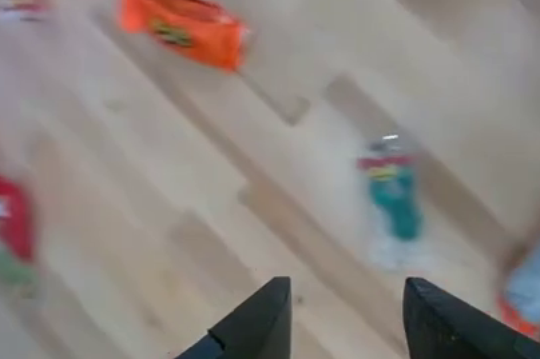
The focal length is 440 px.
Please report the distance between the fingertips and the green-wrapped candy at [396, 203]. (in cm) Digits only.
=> 13.8
